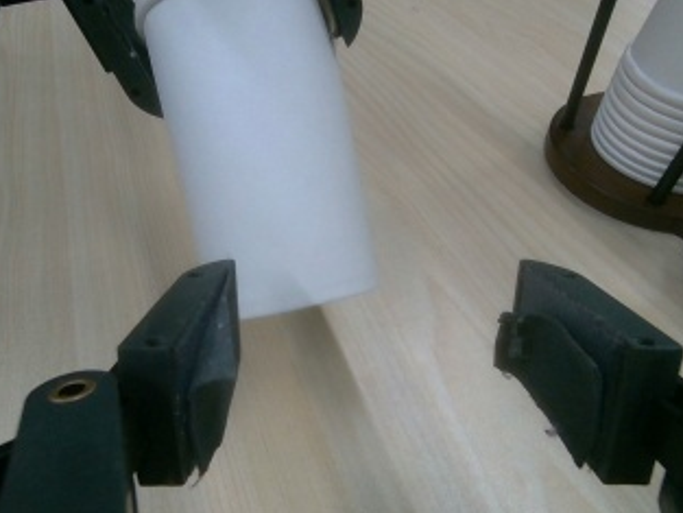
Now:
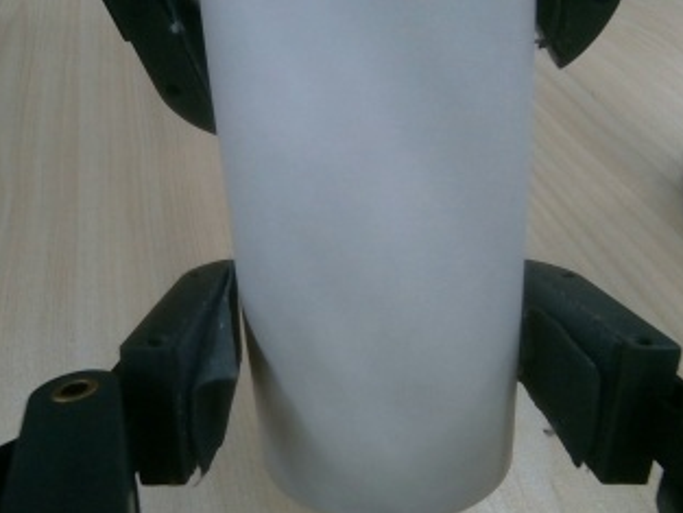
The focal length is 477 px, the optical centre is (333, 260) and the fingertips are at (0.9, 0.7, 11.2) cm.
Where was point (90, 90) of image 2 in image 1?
[68, 111]
